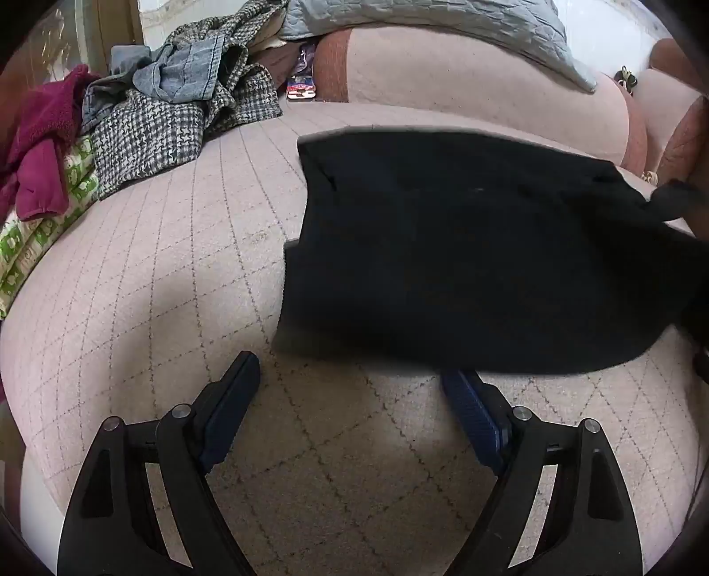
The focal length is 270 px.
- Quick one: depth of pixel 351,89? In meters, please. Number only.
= 0.437
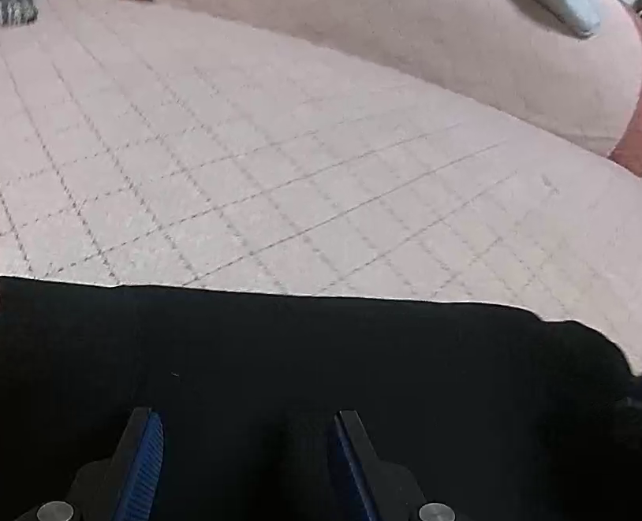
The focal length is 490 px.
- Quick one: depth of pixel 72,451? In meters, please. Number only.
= 0.117
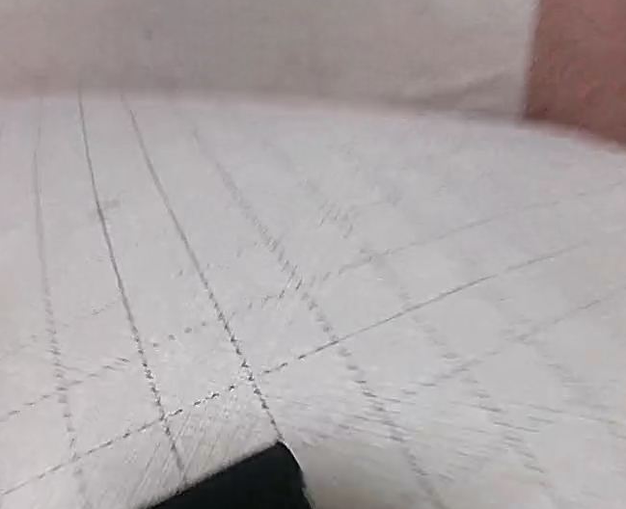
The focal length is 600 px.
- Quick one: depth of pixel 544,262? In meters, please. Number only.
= 0.319
